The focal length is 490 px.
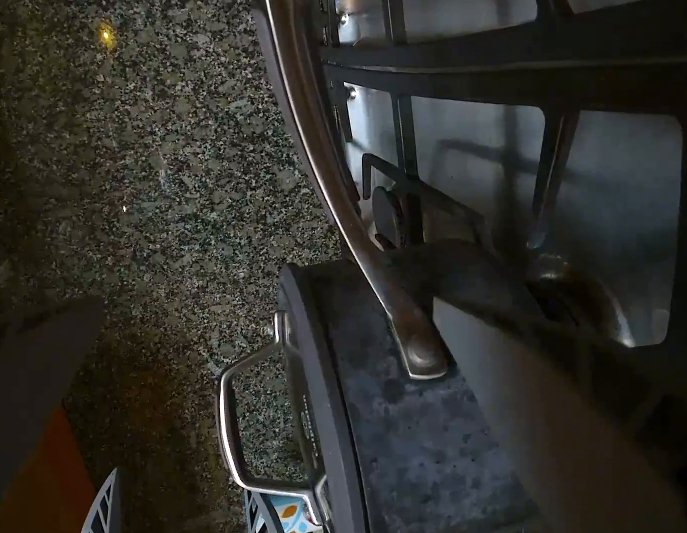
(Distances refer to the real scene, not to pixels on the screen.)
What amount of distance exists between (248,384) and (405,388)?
1.931ft

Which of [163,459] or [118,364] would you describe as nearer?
[118,364]

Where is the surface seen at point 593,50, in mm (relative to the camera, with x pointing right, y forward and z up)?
(83, 151, 67)

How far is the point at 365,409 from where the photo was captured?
0.611ft

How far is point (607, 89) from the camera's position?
0.498 feet

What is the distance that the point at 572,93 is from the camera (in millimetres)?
168

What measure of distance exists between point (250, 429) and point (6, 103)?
1.911 ft

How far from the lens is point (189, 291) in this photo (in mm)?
660

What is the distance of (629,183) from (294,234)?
1.747ft

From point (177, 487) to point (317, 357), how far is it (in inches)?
28.44

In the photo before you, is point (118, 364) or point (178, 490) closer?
point (118, 364)

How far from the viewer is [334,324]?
197 mm

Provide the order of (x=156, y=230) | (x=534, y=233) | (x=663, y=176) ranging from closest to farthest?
(x=663, y=176) < (x=534, y=233) < (x=156, y=230)

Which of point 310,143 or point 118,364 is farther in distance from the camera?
point 118,364

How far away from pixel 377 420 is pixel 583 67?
0.14m

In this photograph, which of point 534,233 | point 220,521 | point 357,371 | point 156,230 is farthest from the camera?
point 220,521

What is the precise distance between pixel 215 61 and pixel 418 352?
1.612ft

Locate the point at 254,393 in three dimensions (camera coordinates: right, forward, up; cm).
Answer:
(-13.0, 75.0, -19.3)

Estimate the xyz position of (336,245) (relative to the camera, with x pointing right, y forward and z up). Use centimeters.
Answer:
(-0.7, 68.9, 2.5)

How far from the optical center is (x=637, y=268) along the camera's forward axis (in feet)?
0.55

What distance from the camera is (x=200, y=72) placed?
55.2cm

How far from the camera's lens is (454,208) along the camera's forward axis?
0.29 m

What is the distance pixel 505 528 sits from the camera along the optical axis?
21.6 centimetres
